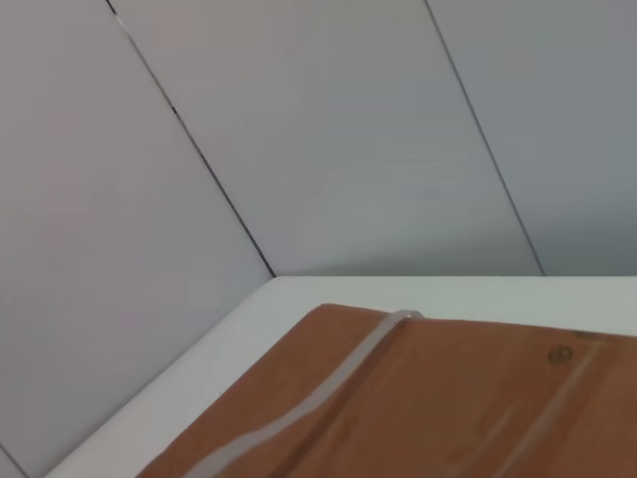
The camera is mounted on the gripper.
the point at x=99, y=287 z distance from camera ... 75.6cm.
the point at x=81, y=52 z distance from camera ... 73.6cm.
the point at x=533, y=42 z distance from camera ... 59.1cm.
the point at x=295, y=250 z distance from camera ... 86.9cm.
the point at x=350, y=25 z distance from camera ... 65.2cm.
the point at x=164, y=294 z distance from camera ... 80.7cm.
